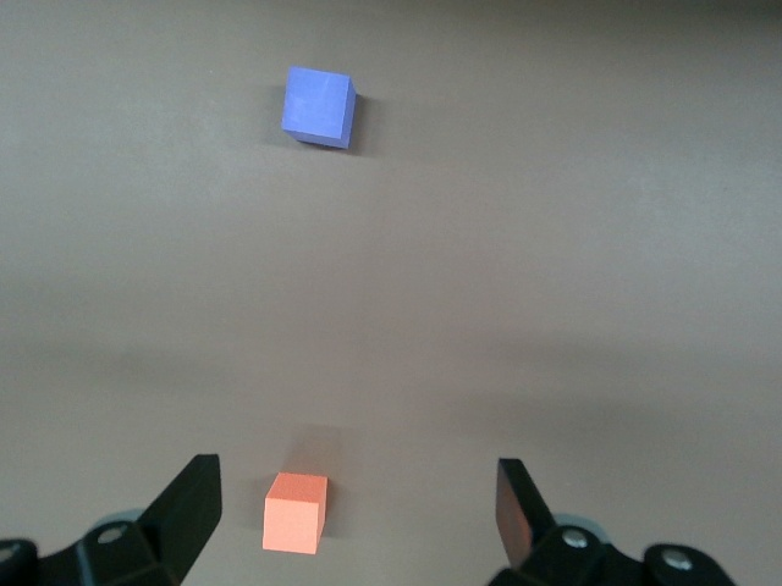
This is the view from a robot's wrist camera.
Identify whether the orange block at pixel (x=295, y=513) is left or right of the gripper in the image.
Confirmed: left.
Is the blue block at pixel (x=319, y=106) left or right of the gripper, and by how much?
Just about 5.9 cm to the left.
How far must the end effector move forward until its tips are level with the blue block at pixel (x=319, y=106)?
Roughly 32.1 cm ahead of the tips.
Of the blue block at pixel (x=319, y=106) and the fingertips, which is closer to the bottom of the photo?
The fingertips are nearer the bottom of the photo than the blue block at pixel (x=319, y=106).
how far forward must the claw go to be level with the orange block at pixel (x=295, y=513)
33.8 cm.
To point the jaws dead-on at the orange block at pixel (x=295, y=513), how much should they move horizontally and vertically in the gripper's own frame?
Go 9.6 cm to the left and 22.5 cm down.
